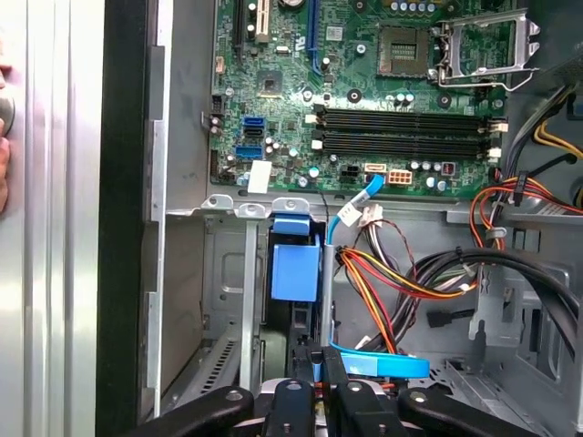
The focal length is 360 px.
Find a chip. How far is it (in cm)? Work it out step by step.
Pixel: (404, 45)
Endpoints: (379, 50), (428, 53)
Span in the image = √((428 − 379)² + (53 − 50)²) = 49 px
Real span ≈ 4.0 cm
Depth = focal length × real span ÷ span in the image = 360 × 4.0 ÷ 49 = 29.4 cm
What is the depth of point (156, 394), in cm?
16.3
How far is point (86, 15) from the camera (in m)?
0.322
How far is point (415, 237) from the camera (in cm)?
31.3
